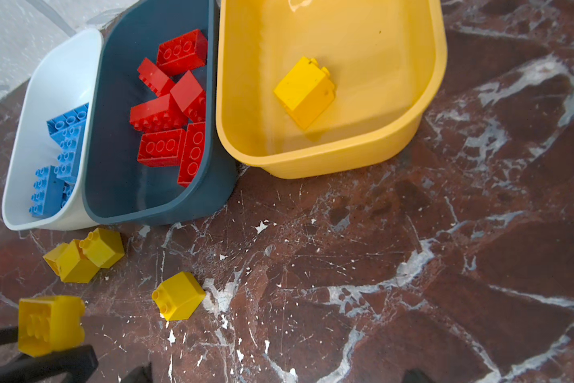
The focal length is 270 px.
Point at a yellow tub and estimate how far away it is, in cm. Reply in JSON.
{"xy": [378, 57], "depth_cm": 24.6}
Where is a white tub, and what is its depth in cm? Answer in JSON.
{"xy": [62, 68], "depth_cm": 40.3}
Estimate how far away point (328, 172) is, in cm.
23.3
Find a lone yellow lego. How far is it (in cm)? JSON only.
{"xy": [179, 296], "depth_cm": 25.8}
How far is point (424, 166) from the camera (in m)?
0.214
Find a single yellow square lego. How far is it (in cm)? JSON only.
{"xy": [303, 90], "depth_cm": 23.3}
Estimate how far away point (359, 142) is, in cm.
17.1
